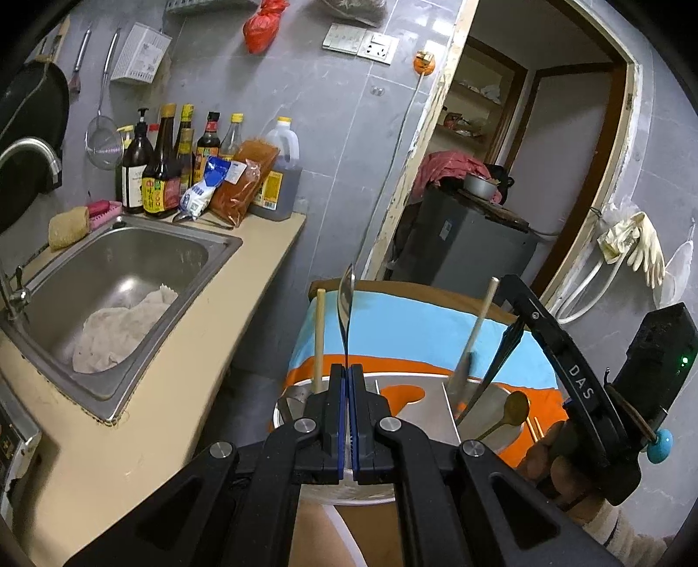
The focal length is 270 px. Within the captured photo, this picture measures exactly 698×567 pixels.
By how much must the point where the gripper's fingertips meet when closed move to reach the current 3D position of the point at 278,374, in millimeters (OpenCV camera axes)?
(-277, 262, 958)

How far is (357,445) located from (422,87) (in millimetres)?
725

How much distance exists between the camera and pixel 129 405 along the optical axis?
0.194 metres

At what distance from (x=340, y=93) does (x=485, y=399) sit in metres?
0.677

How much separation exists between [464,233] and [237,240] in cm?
94.3

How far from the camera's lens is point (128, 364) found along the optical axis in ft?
0.748

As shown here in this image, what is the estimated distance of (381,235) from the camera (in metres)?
0.737

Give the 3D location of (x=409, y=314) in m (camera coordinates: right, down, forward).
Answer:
(0.107, 0.017, 0.437)

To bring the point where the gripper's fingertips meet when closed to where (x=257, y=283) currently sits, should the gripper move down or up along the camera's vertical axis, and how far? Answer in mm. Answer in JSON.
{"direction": "up", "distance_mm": 67}

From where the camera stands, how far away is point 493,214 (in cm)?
107.0

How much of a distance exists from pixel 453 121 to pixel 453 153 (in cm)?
35.6

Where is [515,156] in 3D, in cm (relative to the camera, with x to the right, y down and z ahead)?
(117.1, -101.4, 135.8)

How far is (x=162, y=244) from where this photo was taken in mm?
468

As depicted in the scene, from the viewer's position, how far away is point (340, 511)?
190 millimetres

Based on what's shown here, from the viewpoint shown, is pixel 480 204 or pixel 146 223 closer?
pixel 146 223

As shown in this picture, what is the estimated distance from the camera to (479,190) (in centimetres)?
121.6

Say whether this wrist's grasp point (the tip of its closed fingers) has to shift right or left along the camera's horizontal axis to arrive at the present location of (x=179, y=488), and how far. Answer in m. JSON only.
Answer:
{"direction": "left", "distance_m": 0.042}

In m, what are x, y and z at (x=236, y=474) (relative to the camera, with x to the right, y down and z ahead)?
(-0.031, 0.048, 0.061)

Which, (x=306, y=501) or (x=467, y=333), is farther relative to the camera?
(x=467, y=333)

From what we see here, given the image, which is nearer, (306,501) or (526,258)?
(306,501)

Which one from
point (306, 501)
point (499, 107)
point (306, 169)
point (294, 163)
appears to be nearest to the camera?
point (306, 501)

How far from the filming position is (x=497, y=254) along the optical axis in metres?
1.117

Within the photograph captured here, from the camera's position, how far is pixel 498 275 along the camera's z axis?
3.897 ft

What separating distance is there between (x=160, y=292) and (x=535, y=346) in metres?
0.831

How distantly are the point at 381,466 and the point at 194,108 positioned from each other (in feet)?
2.749

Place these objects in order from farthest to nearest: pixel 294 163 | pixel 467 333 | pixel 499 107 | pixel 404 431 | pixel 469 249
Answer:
pixel 499 107 > pixel 469 249 > pixel 294 163 > pixel 467 333 > pixel 404 431

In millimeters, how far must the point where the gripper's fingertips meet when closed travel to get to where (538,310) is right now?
132
